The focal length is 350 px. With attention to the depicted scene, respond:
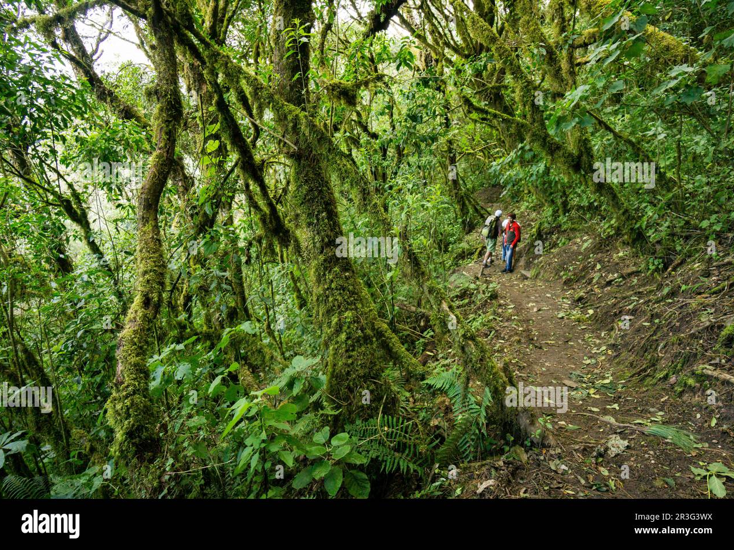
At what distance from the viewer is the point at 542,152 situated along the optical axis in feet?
24.8

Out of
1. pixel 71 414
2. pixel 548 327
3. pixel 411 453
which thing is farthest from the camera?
pixel 548 327

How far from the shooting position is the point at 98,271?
525 centimetres

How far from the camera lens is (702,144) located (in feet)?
20.3

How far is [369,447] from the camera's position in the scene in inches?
124

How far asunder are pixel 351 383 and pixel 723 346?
447cm

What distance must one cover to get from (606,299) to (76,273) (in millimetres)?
9259

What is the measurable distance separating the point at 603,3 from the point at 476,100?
3.10 meters

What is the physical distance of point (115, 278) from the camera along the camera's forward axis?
17.4ft

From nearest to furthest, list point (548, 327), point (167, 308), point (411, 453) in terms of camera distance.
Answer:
point (411, 453)
point (167, 308)
point (548, 327)

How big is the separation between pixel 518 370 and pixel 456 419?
2093 mm

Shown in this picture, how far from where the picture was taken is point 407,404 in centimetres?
409

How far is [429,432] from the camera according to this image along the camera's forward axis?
3899mm

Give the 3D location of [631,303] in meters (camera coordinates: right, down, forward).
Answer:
(4.64, 0.50, 6.15)

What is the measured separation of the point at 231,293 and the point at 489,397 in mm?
3310

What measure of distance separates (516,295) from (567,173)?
3.13 meters

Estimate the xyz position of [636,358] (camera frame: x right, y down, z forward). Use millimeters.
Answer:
(3921, 1216, 5094)

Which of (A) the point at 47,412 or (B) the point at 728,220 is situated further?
(B) the point at 728,220

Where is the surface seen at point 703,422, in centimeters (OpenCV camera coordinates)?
(360, 158, 375)

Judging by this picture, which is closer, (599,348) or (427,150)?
(599,348)

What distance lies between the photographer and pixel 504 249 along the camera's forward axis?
35.7 feet

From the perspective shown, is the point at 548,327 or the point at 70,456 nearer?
the point at 70,456

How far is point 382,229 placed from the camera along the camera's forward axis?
3.82 metres
